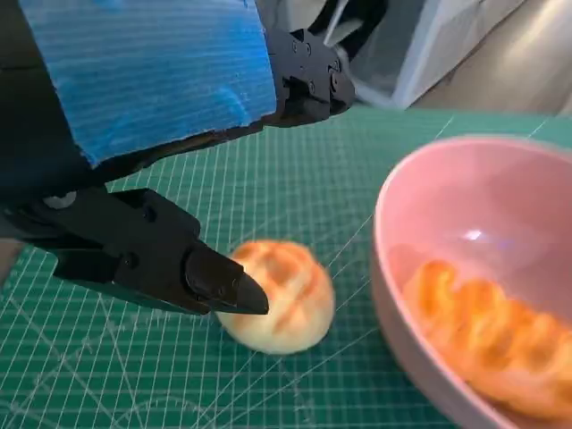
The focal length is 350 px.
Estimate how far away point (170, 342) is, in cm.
22.7
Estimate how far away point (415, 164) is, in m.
0.216
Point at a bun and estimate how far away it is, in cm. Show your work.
Pixel: (279, 298)
Edge pixels: (264, 352), (293, 242)
Size in the image = √((293 - 264)² + (352 - 242)²) = 114 px
True size ≈ 6.9 cm
Distance from the camera = focal length × true size / size in the image = 350 × 6.9 / 114 = 21.2 cm
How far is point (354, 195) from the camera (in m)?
0.326
